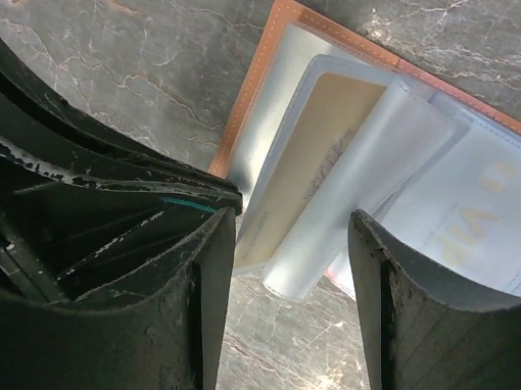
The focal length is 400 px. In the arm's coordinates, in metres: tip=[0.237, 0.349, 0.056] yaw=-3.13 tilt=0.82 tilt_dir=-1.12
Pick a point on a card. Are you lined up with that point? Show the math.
Card: at (300, 167)
Spot straight below the gripper: (300, 212)
Gap right in the image ≈ 0.002 m
Gap up in the image ≈ 0.019 m
Image right, in the arm's axes = (cos(yaw), sin(yaw)) = (cos(-3.13), sin(-3.13)) = (-1.000, -0.012)
Image up, in the arm's axes = (-sin(yaw), cos(yaw)) = (0.012, -1.000)
Move = gap right × image right + gap up × image up = 0.002 × (-1.000, -0.012) + 0.019 × (0.012, -1.000) = (-0.002, -0.019) m
New position = tip + move = (0.237, 0.349) + (-0.002, -0.019) = (0.235, 0.330) m
Length of the move = √((-0.002)² + (-0.019)²) = 0.019 m
Lined up (within 0.02 m)? 0.019 < 0.02, so yes
